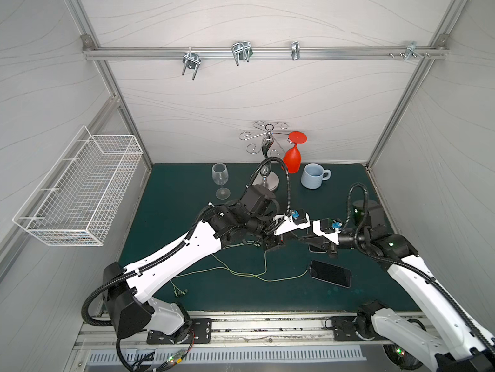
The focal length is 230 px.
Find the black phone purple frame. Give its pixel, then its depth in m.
(317, 270), 0.882 m
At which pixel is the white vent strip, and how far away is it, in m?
(93, 354), 0.713 m
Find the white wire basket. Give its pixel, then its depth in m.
(79, 201), 0.697 m
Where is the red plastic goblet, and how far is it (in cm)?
(292, 157), 98.6 cm
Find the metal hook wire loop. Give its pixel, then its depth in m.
(240, 51), 0.788 m
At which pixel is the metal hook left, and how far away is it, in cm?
(190, 60), 81.4 cm
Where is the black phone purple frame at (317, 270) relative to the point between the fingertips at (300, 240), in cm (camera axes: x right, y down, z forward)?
10.4, 16.2, 19.6
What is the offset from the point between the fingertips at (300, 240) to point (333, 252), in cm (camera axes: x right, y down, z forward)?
7.1, 1.5, -7.5
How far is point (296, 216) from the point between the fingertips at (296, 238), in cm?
13.9
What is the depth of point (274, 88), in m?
0.94
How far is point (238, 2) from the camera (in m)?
0.73
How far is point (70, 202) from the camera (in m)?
0.68
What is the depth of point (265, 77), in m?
0.91
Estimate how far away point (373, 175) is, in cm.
126.7
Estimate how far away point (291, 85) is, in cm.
93.8
